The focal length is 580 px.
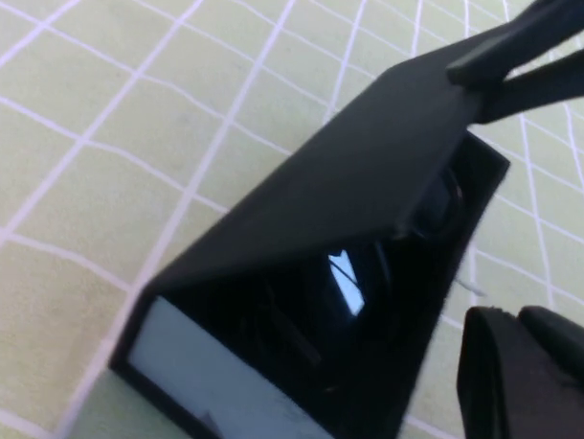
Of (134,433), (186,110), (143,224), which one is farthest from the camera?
(186,110)

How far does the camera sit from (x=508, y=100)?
129 millimetres

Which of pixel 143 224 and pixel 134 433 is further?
pixel 143 224

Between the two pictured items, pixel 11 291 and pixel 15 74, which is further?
pixel 15 74

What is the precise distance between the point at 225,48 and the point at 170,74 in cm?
3.9

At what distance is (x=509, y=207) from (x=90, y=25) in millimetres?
220

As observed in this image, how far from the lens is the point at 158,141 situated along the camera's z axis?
0.21 metres

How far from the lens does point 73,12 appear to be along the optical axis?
23.9 centimetres

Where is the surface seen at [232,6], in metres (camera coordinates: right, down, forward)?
(-0.030, -0.108, 0.296)

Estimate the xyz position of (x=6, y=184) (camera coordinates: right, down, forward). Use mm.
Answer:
(-85, -10, 174)

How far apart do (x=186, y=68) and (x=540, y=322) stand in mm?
189

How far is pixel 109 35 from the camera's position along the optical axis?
0.24m

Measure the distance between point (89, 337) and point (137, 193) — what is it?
0.184 feet

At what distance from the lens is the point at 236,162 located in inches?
8.86

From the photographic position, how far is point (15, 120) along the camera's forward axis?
0.19 meters

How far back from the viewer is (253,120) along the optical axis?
245mm

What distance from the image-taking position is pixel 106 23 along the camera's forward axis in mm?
244

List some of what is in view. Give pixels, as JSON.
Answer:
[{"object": "flat hinged lid", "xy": [369, 173]}]
